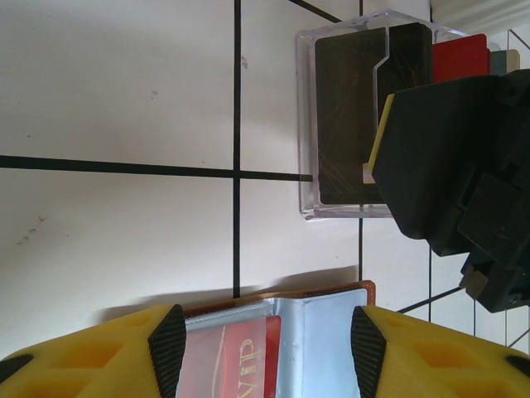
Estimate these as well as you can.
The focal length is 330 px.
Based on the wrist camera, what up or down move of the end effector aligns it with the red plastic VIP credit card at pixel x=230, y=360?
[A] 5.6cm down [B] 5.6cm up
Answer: A
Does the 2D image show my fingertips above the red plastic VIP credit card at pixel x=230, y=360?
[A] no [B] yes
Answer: B
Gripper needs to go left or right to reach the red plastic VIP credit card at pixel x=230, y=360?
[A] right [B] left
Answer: B
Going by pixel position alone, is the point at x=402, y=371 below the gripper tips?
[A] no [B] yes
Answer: B
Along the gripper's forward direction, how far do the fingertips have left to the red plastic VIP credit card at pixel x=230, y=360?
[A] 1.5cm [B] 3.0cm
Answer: B
